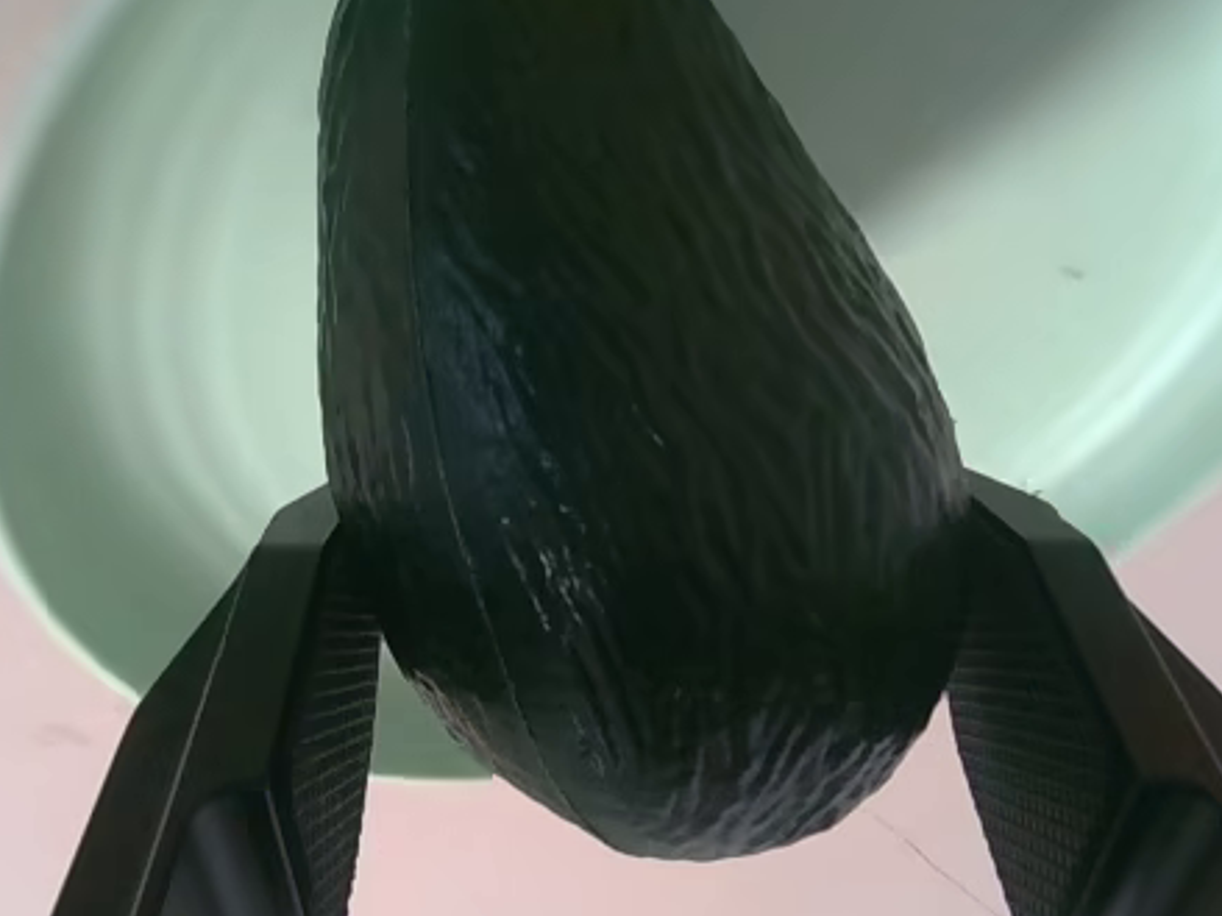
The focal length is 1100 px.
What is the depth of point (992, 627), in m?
0.106
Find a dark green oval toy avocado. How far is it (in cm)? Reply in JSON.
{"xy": [647, 477], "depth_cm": 8.5}
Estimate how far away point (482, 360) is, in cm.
8.6
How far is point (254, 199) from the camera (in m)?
0.144
